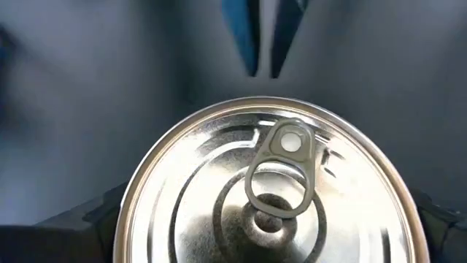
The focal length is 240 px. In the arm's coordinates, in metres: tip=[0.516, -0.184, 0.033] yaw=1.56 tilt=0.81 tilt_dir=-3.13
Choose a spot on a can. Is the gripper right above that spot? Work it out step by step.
Can: at (270, 191)
Going straight down, the gripper lands at: (257, 174)
Gap right in the picture ≈ 0.001 m
Gap up in the picture ≈ -0.015 m
Picture right, in the arm's axes = (cos(yaw), sin(yaw)) = (cos(1.56), sin(1.56)) = (0.011, 1.000)
Picture up, in the arm's axes = (-sin(yaw), cos(yaw)) = (-1.000, 0.011)
Move = gap right × picture right + gap up × picture up = 0.001 × (0.011, 1.000) + (-0.015) × (-1.000, 0.011) = (0.015, 0.001) m
Target = tip + move = (0.516, -0.184) + (0.015, 0.001) = (0.531, -0.183) m
Distance to move = √(0.015² + 0.001²) = 0.015 m
Lined up (within 0.02 m)? 0.015 < 0.02, so yes
